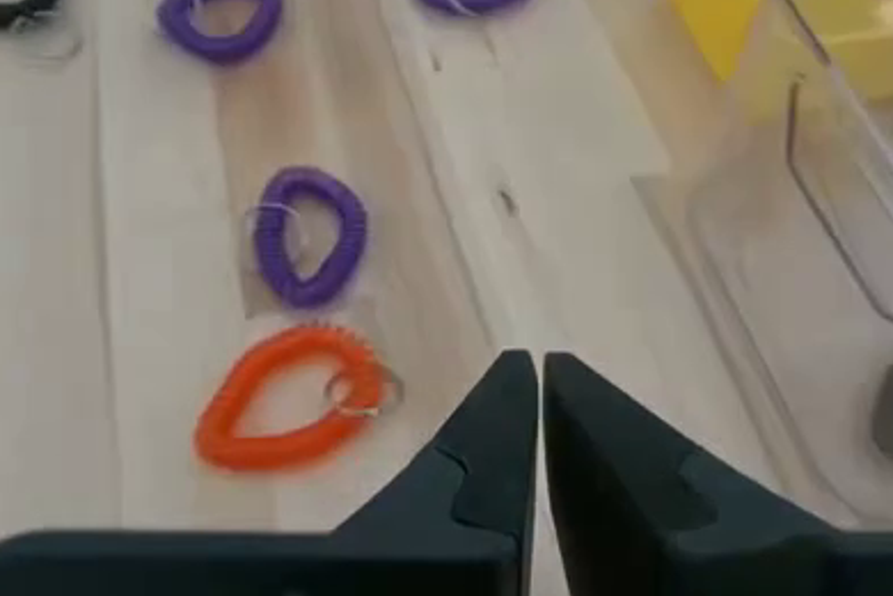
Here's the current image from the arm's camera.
Operator: my fingertips and the red-orange keychain at (294, 402), less than 0.3 m apart?
[A] Yes
[B] No
Robot: [A]
